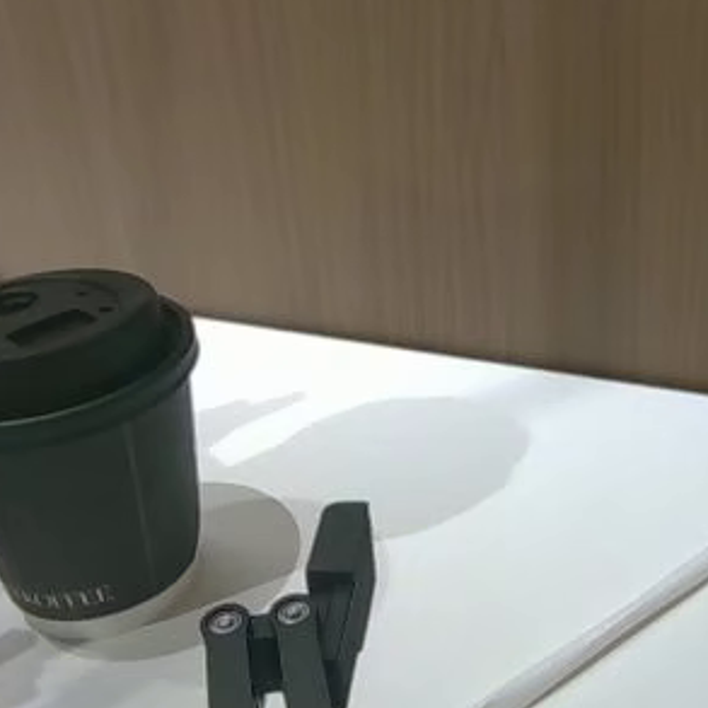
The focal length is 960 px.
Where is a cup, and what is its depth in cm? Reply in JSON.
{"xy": [47, 397], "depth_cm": 26.5}
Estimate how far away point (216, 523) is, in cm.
37.5
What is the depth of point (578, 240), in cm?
42.3
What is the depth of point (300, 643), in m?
0.146
